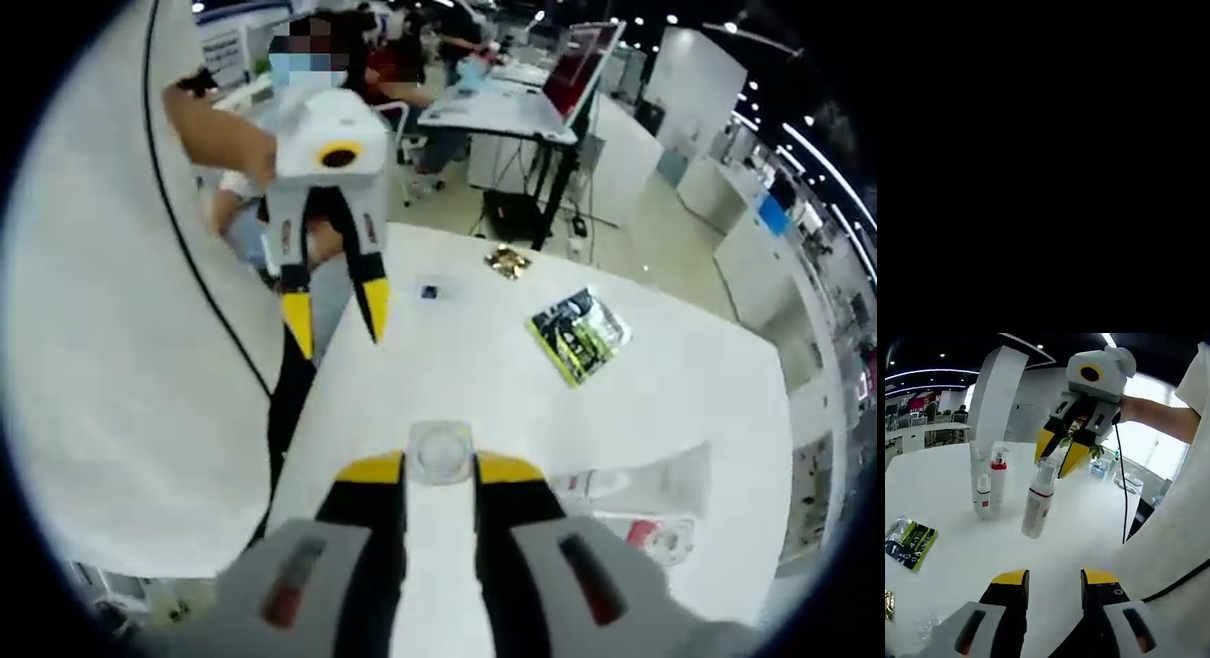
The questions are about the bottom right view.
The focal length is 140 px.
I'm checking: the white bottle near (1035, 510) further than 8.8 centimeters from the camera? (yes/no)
Yes.
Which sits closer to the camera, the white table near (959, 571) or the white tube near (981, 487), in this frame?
white table
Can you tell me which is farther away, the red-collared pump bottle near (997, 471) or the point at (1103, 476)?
point at (1103, 476)
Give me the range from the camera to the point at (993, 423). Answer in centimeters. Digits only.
244.5
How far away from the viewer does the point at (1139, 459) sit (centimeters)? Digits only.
199.0
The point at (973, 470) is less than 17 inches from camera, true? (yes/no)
Yes.
